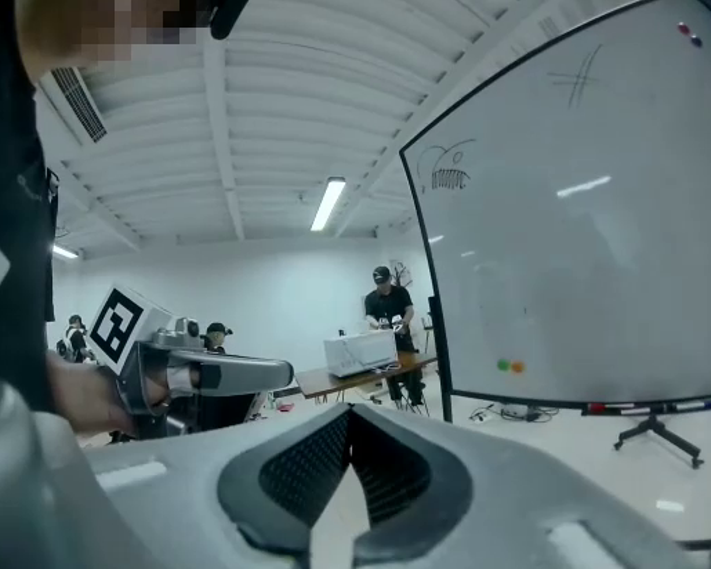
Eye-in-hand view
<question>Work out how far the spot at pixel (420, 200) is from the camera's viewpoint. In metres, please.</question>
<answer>About 0.680 metres.</answer>
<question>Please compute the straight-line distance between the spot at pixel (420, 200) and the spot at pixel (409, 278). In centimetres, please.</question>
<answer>About 320.5 centimetres.</answer>
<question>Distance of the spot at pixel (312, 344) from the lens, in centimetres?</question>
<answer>About 336.2 centimetres.</answer>
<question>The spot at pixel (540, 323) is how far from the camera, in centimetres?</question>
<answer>About 39.0 centimetres.</answer>
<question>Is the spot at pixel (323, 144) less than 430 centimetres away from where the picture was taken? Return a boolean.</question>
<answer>True</answer>
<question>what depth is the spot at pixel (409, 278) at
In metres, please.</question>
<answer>About 3.787 metres.</answer>
